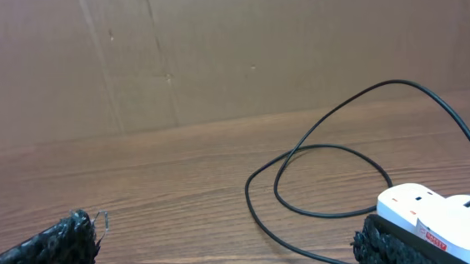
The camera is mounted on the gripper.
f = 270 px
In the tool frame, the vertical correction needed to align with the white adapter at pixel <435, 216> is 11 cm down.
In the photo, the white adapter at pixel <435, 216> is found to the right of the gripper.
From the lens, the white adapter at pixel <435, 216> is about 25 cm away.
